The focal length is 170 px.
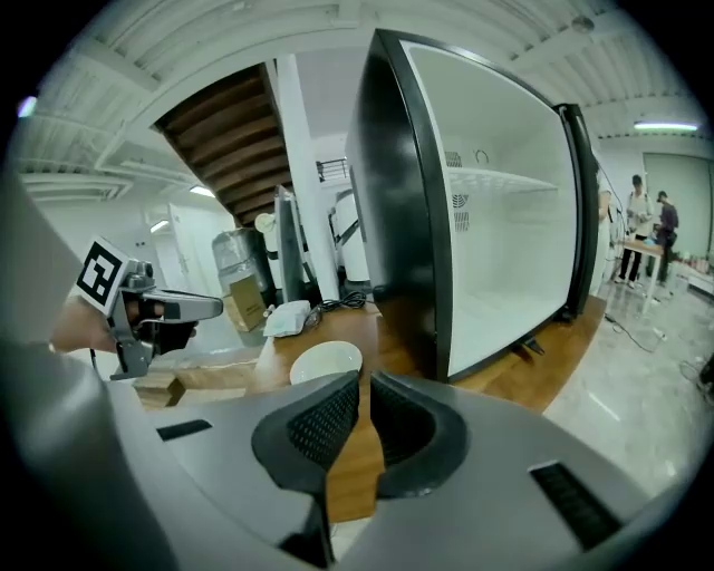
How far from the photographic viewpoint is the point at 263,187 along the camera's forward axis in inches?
91.83

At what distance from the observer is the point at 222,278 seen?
6.776ft

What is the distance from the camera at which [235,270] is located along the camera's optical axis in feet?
6.73

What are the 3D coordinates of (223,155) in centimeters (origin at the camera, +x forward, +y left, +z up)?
(165.6, 191.7, 191.5)

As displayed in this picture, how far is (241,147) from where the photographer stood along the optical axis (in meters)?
1.69

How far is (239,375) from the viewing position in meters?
1.50

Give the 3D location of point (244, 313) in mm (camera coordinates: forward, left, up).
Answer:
(1858, 1390, -307)

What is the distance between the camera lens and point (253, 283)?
202.2cm

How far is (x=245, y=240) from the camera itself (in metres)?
2.07

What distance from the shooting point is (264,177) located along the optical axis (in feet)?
7.43

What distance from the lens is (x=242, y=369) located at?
147.7 cm

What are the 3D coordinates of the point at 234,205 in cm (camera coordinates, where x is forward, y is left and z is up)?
(246.4, 219.7, 149.5)
